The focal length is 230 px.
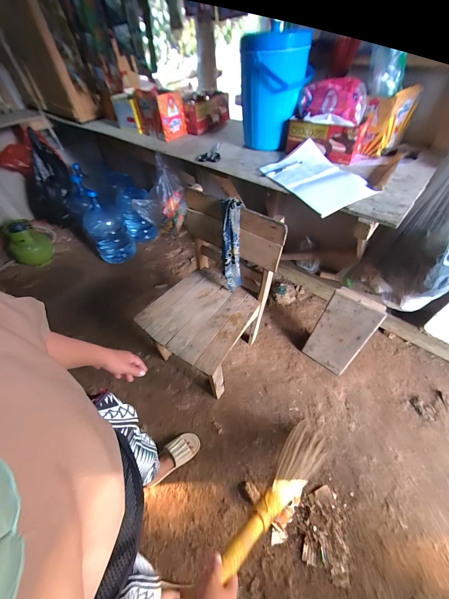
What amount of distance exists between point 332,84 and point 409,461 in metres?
1.422

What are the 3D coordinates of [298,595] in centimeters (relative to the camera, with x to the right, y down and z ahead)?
(24.0, 95.5, 75.7)

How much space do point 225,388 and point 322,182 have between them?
3.208 feet

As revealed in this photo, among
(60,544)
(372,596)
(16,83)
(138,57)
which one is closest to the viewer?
(60,544)

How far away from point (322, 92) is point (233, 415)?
1.282 m

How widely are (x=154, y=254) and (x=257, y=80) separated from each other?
57.56 inches

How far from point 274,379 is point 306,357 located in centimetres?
22.4

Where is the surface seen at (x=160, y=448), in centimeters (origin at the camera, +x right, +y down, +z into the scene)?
(-27.6, 64.9, 101.8)

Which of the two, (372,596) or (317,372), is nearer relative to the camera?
(372,596)

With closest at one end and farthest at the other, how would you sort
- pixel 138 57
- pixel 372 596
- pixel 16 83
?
pixel 372 596 → pixel 138 57 → pixel 16 83

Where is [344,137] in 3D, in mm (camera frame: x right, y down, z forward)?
(380, -511, 740)

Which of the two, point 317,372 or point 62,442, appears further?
point 317,372

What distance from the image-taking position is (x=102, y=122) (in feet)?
4.382

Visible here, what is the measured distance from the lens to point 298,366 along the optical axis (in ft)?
4.056

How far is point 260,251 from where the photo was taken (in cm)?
79.6

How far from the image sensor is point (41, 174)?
1671 mm

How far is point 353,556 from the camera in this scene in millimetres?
815

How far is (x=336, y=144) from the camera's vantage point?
763mm

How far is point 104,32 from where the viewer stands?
933mm

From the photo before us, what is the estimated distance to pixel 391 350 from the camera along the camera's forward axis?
1.286 metres

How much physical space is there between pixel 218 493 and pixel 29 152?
7.765ft

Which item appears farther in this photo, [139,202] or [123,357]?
[139,202]

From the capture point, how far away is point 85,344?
18.37 inches
